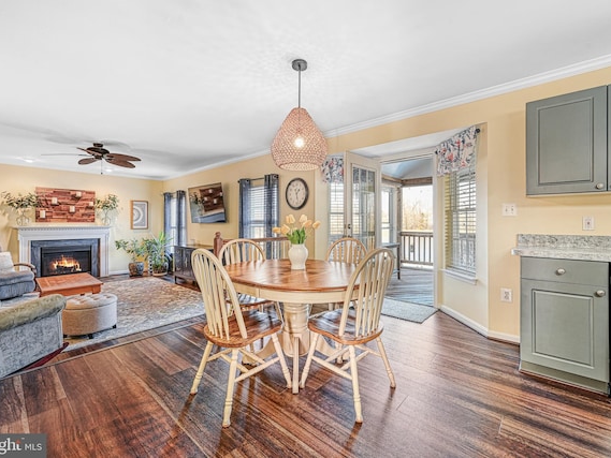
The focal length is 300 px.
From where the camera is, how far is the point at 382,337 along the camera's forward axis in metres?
2.88

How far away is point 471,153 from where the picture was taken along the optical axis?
9.70 feet

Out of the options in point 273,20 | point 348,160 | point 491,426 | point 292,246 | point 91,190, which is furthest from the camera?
point 91,190

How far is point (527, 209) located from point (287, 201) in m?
3.22

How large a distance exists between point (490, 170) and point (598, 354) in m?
1.67

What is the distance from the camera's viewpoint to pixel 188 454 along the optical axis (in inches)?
57.6

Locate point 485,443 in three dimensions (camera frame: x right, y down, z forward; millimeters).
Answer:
(920, 1093, 1470)

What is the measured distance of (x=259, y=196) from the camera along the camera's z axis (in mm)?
5432

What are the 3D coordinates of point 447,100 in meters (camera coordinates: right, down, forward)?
(1.48, -1.34, 3.01)

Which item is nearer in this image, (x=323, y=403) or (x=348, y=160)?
(x=323, y=403)

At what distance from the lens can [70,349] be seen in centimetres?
282

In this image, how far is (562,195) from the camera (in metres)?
2.38

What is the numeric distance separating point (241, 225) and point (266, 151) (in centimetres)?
143

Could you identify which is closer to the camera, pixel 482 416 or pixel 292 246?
pixel 482 416

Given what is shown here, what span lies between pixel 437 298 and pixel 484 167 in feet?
5.66

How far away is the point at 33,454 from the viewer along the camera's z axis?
148 centimetres

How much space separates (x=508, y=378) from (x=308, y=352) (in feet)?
4.76

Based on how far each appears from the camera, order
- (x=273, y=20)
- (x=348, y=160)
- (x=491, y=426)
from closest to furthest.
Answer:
1. (x=491, y=426)
2. (x=273, y=20)
3. (x=348, y=160)

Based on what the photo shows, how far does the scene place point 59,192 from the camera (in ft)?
21.2

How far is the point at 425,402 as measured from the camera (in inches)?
71.7

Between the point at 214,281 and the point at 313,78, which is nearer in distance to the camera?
the point at 214,281

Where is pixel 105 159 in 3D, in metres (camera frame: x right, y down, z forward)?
(-2.93, -1.03, 4.45)

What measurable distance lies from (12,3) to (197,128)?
7.60 ft
